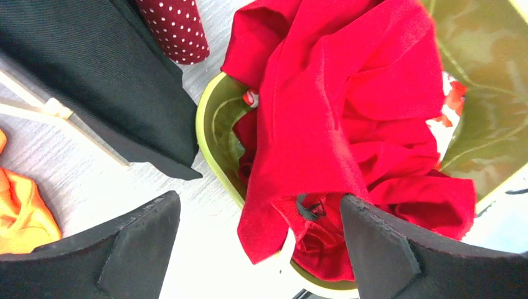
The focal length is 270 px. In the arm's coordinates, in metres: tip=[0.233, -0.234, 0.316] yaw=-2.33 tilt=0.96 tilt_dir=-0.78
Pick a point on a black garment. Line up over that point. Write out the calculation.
Black garment: pixel (80, 43)
Going straight down, the gripper lands at: (259, 182)
Offset right in the image ≈ -0.093 m
Offset up in the image ≈ 0.073 m
Image right, in the arm's axes = (cos(yaw), sin(yaw)) = (cos(-2.33), sin(-2.33)) = (-0.688, -0.725)
Image up, in the arm's axes = (-sin(yaw), cos(yaw)) = (0.725, -0.688)
Move = offset right * image right + offset up * image up = -0.093 * (-0.688, -0.725) + 0.073 * (0.725, -0.688) = (0.117, 0.017) m
New position = tip + move = (0.233, -0.234) + (0.117, 0.017) = (0.350, -0.217) m
Distance to move = sqrt(0.117^2 + 0.017^2) = 0.118 m
Lined up before moving (within 0.02 m)? 0.118 >= 0.02, so no
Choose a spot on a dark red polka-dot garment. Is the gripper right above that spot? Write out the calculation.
Dark red polka-dot garment: pixel (171, 15)
Going straight down, the gripper lands at: (259, 182)
Offset right in the image ≈ -0.076 m
Offset up in the image ≈ 0.142 m
Image right, in the arm's axes = (cos(yaw), sin(yaw)) = (cos(-2.33), sin(-2.33)) = (-0.688, -0.725)
Image up, in the arm's axes = (-sin(yaw), cos(yaw)) = (0.725, -0.688)
Move = offset right * image right + offset up * image up = -0.076 * (-0.688, -0.725) + 0.142 * (0.725, -0.688) = (0.155, -0.043) m
New position = tip + move = (0.233, -0.234) + (0.155, -0.043) = (0.388, -0.277) m
Distance to move = sqrt(0.155^2 + (-0.043)^2) = 0.161 m
Lined up (within 0.02 m)? 0.161 >= 0.02, so no
